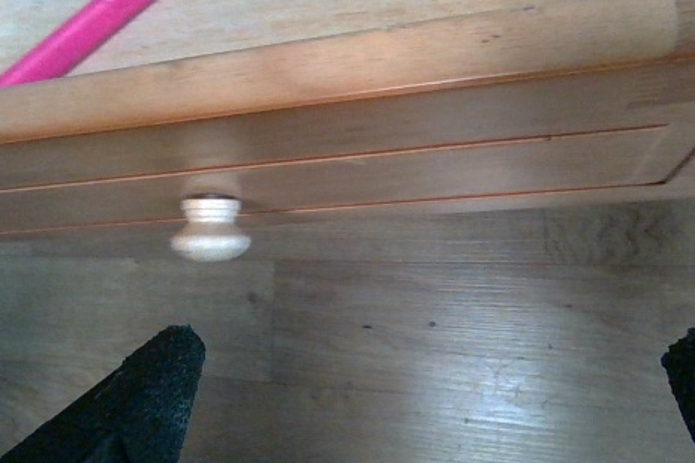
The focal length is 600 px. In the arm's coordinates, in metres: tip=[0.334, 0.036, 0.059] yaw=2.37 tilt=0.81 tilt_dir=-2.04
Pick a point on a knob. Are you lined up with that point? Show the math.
Knob: pixel (208, 227)
Where the gripper would land if lowered vertically: (530, 355)
Error right in the image ≈ -0.085 m
Error up in the image ≈ 0.037 m
Image right, in the arm's axes = (cos(yaw), sin(yaw)) = (cos(2.37), sin(2.37)) = (-0.717, 0.697)
Image up, in the arm's axes = (-sin(yaw), cos(yaw)) = (-0.697, -0.717)
Move = error right × image right + error up × image up = -0.085 × (-0.717, 0.697) + 0.037 × (-0.697, -0.717) = (0.035, -0.086) m
Target = tip + move = (0.334, 0.036) + (0.035, -0.086) = (0.369, -0.050) m
Distance to move = √(0.035² + (-0.086)²) = 0.093 m
Lined up (within 0.02 m)? 0.093 ≥ 0.02, so no
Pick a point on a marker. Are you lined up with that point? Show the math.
Marker: pixel (104, 6)
Where the gripper would land if lowered vertically: (530, 355)
Error right in the image ≈ -0.157 m
Error up in the image ≈ 0.141 m
Image right, in the arm's axes = (cos(yaw), sin(yaw)) = (cos(2.37), sin(2.37)) = (-0.717, 0.697)
Image up, in the arm's axes = (-sin(yaw), cos(yaw)) = (-0.697, -0.717)
Move = error right × image right + error up × image up = -0.157 × (-0.717, 0.697) + 0.141 × (-0.697, -0.717) = (0.014, -0.211) m
Target = tip + move = (0.334, 0.036) + (0.014, -0.211) = (0.348, -0.175) m
Distance to move = √(0.014² + (-0.211)²) = 0.211 m
Lined up (within 0.02 m)? 0.211 ≥ 0.02, so no
